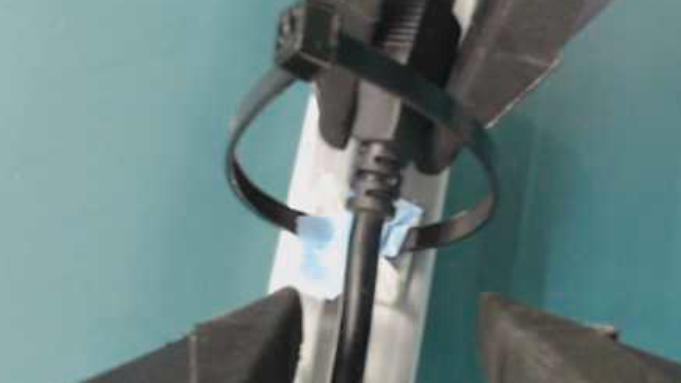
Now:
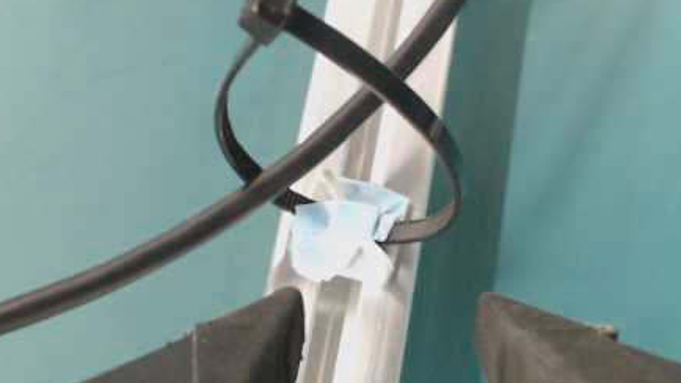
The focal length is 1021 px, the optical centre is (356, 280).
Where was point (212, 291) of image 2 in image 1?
[213, 301]
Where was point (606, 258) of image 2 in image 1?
[630, 266]
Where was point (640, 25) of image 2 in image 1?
[666, 19]
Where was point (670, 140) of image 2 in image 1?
out of view
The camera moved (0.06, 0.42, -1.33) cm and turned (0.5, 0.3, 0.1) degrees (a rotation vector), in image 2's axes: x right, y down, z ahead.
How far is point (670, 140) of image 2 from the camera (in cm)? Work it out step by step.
In image 1: out of view, so can't triangulate
Depth by eye ≈ 25.8 cm
